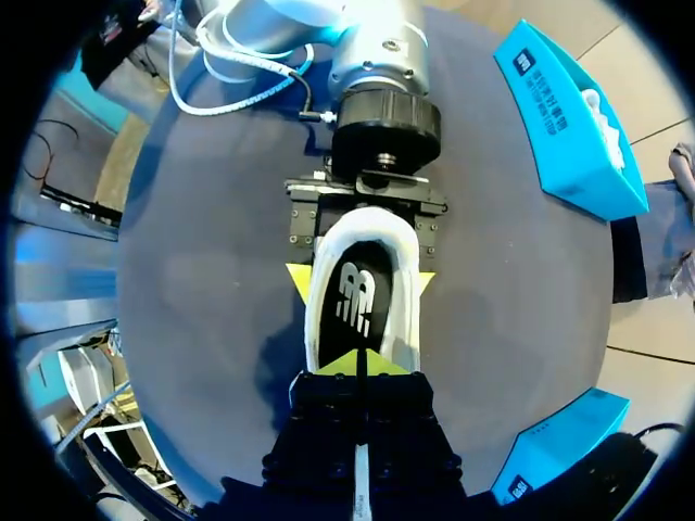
Operator: Need the camera-distance difference: point (505, 394) minus point (241, 373). Give it in centimeters.
Robot: 3.4 centimetres
Operator: How far is point (261, 149) from me, looking through this camera in centimeters?
Robot: 22.0 centimetres
Operator: From where the camera sits, does point (201, 370) lie nearer than point (317, 401)? (Y/N)
Robot: N
Operator: Depth of point (538, 287) from the viewer in centimeters?
Robot: 25.2 centimetres
Operator: Range to point (446, 389) in centimeters?
Robot: 23.1 centimetres
Operator: Estimate the distance that separates point (538, 287) and point (241, 373). Give it in centimeters.
Robot: 39.3 centimetres
Operator: How far are point (505, 394) and point (446, 389) from each other in centimeters?
Robot: 10.9 centimetres
